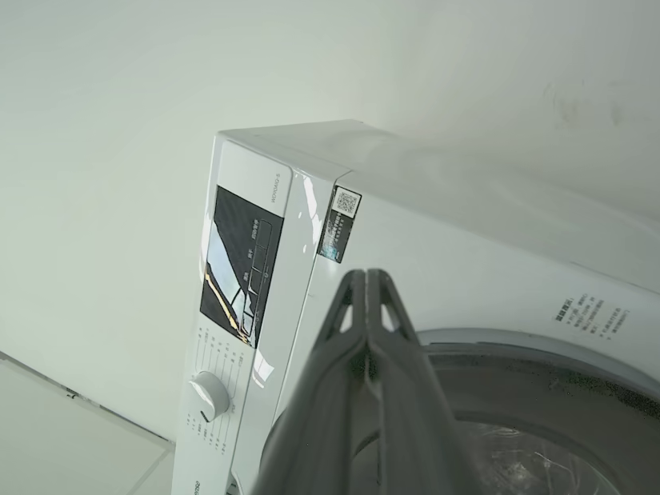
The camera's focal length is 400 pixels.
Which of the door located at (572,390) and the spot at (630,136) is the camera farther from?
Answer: the spot at (630,136)
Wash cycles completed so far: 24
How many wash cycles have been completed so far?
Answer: 24 wash cycles
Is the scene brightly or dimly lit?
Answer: The scene is brightly lit.
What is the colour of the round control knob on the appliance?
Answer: The round control knob is white.
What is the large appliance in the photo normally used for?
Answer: Washing clothes
